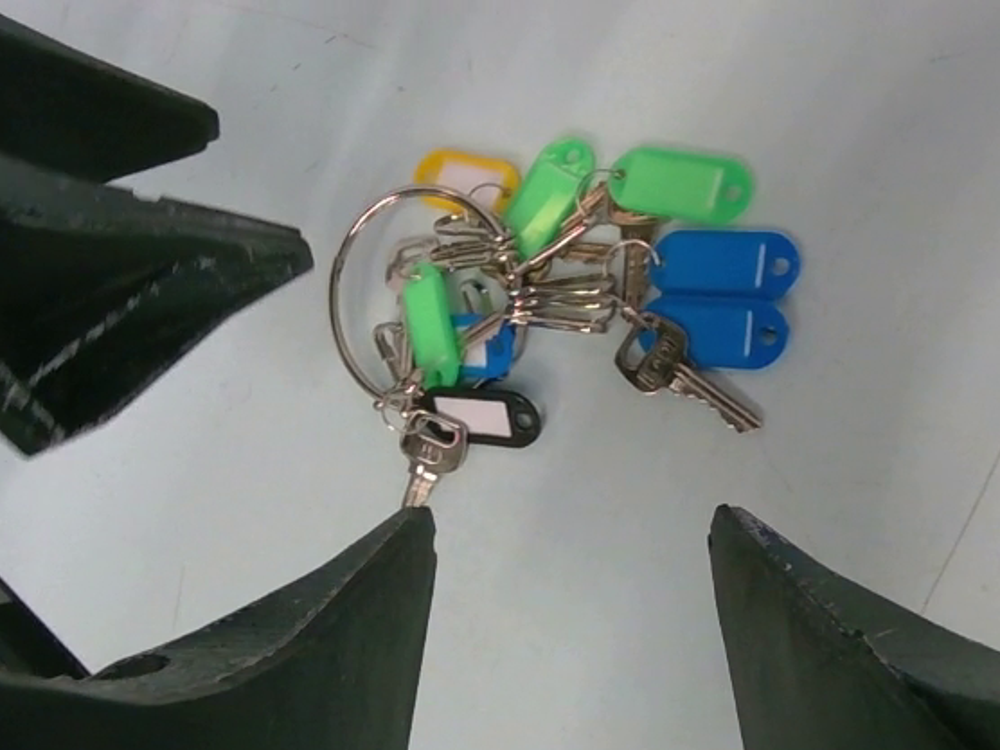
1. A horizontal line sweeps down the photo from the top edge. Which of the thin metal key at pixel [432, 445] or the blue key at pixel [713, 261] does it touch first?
The blue key.
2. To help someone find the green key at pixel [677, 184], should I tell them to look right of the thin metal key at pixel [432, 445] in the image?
Yes.
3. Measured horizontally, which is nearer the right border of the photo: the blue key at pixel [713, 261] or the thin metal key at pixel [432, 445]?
The blue key.
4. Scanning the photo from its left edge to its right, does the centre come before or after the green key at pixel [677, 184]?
Before.
